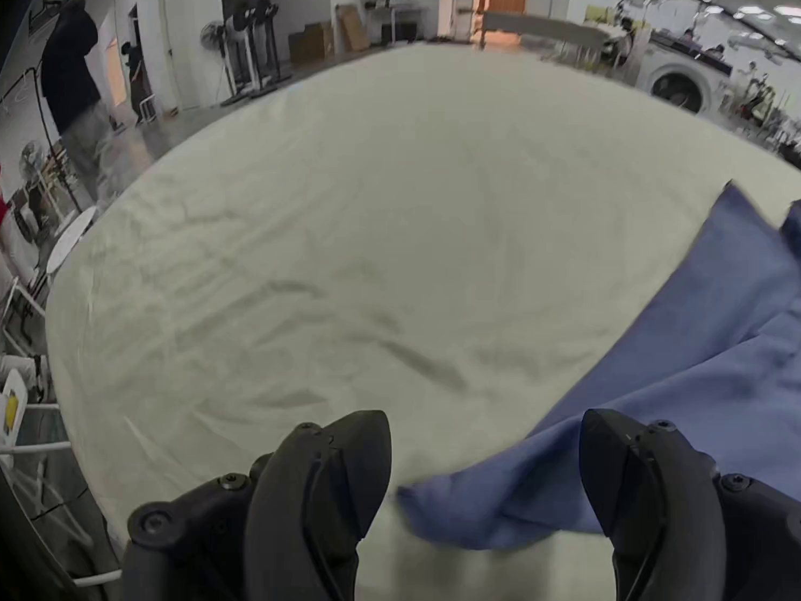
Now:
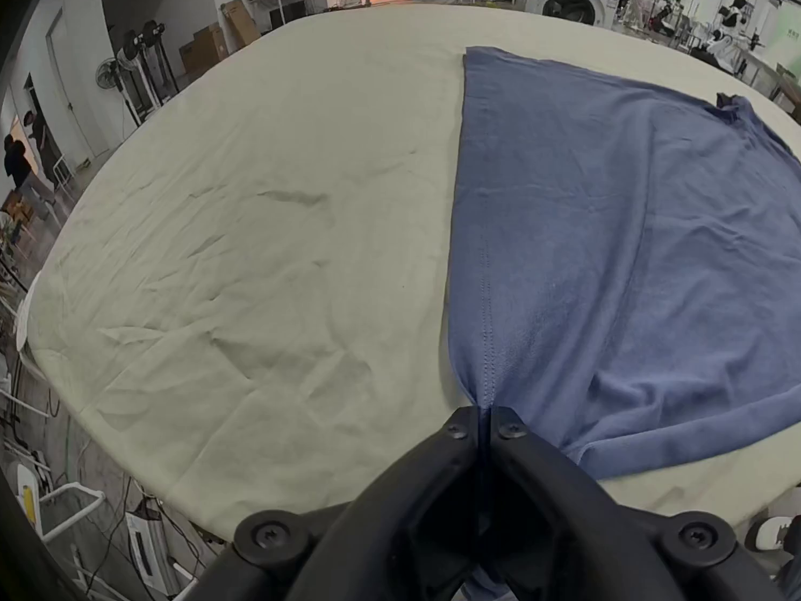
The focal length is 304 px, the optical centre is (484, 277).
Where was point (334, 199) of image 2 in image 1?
[500, 403]
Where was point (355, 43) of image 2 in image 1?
[491, 97]
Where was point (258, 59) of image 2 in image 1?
[374, 81]
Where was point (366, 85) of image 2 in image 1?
[521, 177]
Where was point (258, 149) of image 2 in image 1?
[374, 245]
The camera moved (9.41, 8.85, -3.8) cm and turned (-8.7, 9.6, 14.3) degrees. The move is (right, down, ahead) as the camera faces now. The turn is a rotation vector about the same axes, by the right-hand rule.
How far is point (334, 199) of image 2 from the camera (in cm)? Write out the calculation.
Same point in image 1: (500, 403)
Lens distortion: too large to triangulate
Estimated depth ≈ 18.0 cm
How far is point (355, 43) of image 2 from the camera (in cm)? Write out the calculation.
Same point in image 1: (491, 97)
Lens distortion: too large to triangulate
Estimated depth ≈ 39.3 cm
